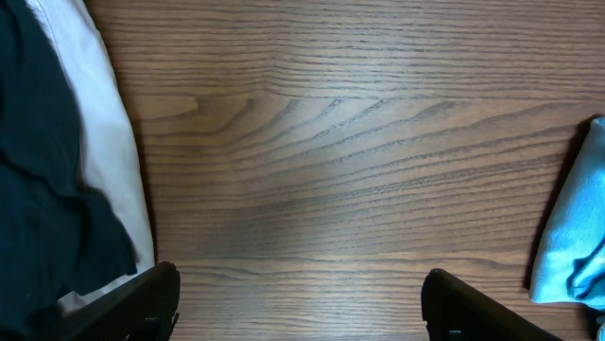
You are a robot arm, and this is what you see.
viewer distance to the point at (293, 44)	0.214 metres.
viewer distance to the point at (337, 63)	0.218 metres.
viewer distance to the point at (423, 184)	0.237 metres.
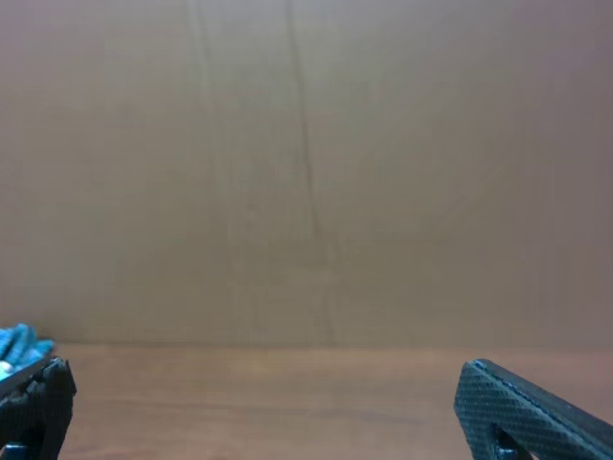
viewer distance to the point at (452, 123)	0.573 metres.
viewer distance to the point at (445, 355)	0.632 metres.
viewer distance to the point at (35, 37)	0.634 metres.
